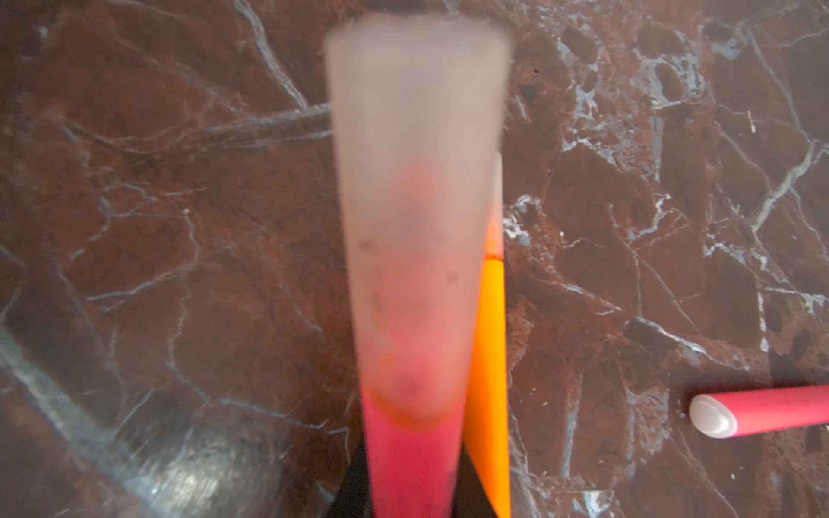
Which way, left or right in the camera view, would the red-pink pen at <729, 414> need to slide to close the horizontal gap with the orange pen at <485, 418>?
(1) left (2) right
(1)

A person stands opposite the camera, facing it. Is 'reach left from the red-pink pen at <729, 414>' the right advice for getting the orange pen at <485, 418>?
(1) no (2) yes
(1)

